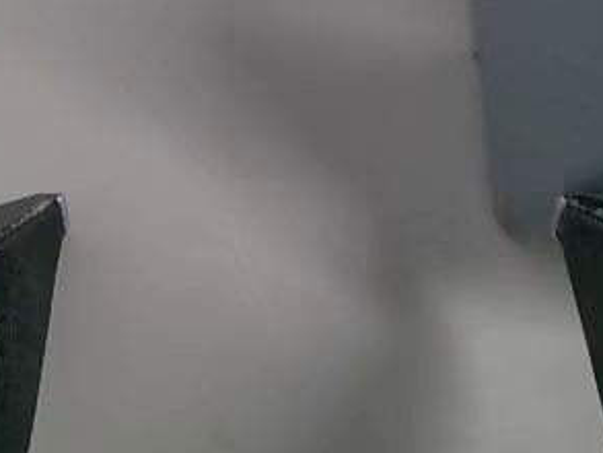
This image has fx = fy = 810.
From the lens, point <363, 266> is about 4.4 in away.
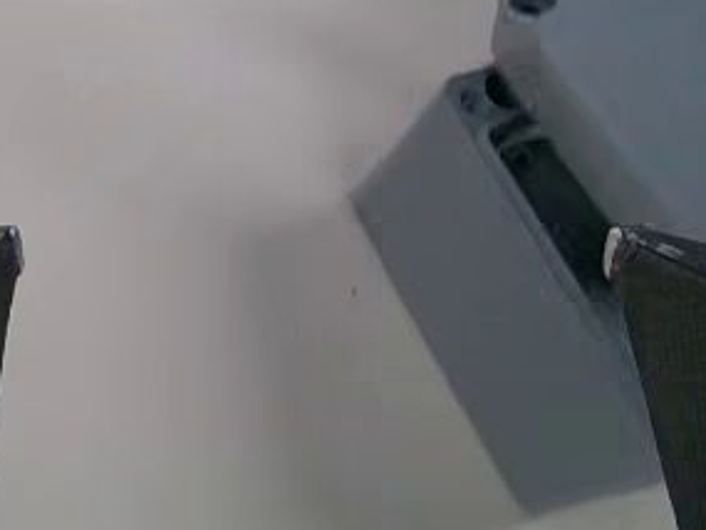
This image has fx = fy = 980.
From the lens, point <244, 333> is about 6.9 in away.
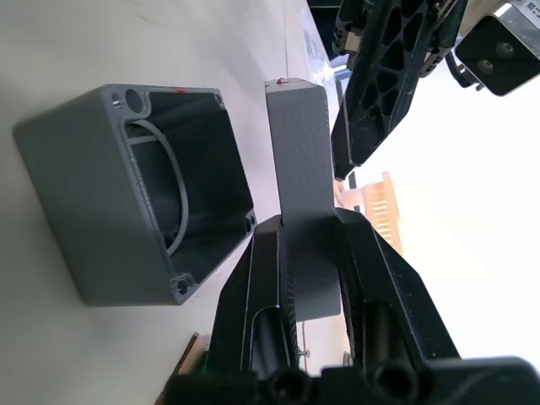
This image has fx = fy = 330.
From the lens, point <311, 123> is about 3.4 in away.
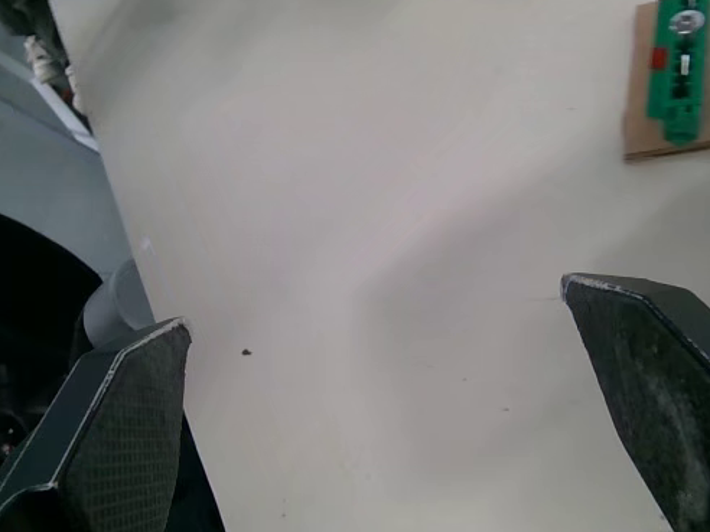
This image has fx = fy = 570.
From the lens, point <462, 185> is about 6.9 in away.
